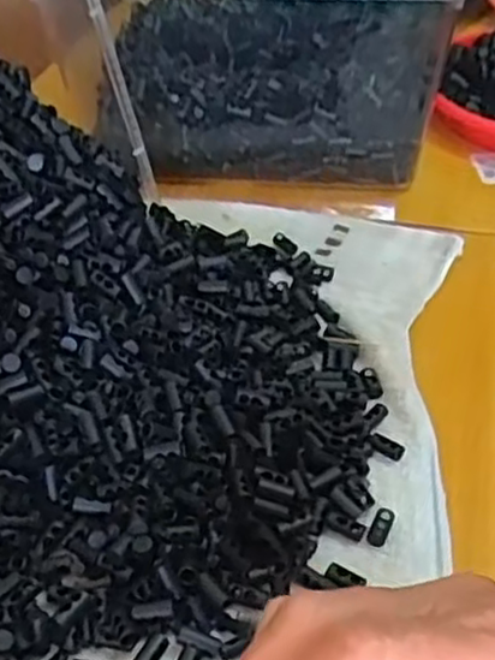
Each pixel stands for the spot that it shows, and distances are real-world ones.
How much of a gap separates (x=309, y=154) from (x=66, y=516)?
356 mm

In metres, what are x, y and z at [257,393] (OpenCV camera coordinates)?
(0.005, 0.033, 0.409)

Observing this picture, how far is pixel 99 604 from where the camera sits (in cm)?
33.8

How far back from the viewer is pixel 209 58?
77.6cm

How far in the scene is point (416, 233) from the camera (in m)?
0.58

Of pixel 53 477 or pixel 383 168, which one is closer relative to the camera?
pixel 53 477

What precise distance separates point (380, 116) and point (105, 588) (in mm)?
402

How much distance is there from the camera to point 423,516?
0.39 m

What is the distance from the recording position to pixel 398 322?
505mm

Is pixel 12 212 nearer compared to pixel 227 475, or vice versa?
pixel 227 475

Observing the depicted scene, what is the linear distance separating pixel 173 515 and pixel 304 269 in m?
0.23

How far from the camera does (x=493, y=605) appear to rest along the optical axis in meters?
0.21

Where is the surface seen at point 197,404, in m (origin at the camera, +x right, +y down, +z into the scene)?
(-0.025, 0.038, 0.401)

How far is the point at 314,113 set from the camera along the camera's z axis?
1.988 feet

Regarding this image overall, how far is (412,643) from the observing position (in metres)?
0.19

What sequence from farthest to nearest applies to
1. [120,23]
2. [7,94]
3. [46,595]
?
[120,23] → [7,94] → [46,595]

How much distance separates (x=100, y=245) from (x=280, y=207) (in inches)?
7.54

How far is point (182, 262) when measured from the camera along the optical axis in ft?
1.61

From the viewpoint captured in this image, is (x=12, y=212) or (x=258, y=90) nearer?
(x=12, y=212)

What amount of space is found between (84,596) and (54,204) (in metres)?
0.23

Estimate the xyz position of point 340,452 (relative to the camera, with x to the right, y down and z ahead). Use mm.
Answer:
(47, 63, 407)

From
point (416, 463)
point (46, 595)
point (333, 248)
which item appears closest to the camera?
point (46, 595)

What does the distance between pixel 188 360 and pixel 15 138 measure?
0.17 meters
